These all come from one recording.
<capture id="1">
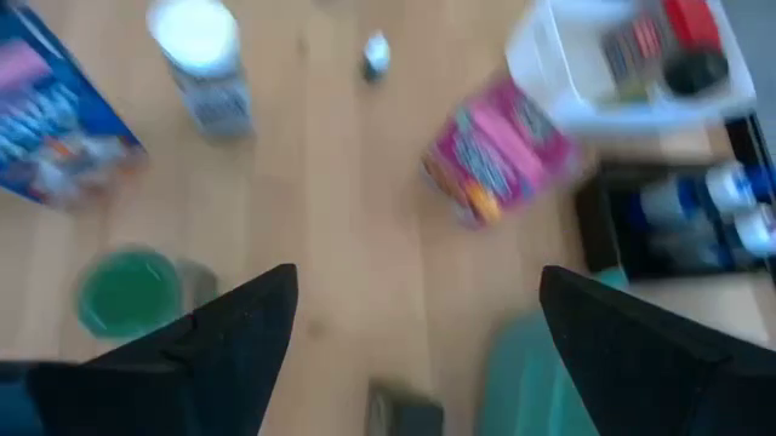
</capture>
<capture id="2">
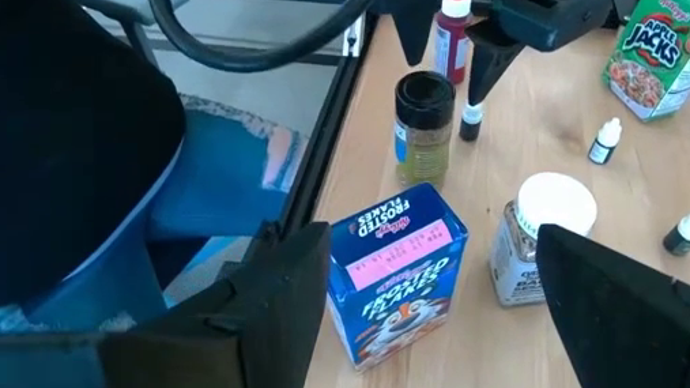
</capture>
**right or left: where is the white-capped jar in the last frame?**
Right

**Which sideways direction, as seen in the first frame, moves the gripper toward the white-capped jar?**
Left

